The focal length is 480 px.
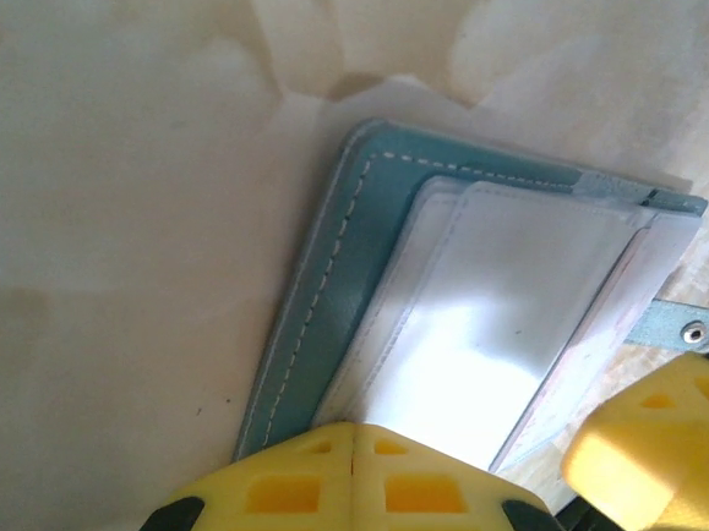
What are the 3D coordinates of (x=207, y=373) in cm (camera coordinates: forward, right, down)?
(7.0, -2.2, 1.6)

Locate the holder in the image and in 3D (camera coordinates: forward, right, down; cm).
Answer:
(356, 256), at (7.1, 0.0, -0.1)

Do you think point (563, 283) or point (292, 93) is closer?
point (292, 93)

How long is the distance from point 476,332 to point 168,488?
6.8 centimetres

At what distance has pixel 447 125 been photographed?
2.97 inches

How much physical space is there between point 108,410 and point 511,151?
3.04 inches

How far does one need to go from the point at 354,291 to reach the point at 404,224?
1.3 cm

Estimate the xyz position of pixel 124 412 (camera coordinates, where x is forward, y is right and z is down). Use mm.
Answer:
(64, -31, 20)

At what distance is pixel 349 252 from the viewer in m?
0.070

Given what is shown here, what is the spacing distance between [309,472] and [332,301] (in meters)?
0.026

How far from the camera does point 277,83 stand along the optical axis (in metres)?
0.055

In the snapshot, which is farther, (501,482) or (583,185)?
(583,185)

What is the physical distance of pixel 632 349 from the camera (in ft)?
0.730

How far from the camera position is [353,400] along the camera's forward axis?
0.089 m

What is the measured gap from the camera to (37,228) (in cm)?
4.7

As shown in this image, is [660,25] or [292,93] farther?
[660,25]

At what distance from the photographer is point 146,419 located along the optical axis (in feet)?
0.220

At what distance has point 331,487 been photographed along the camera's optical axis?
66 millimetres
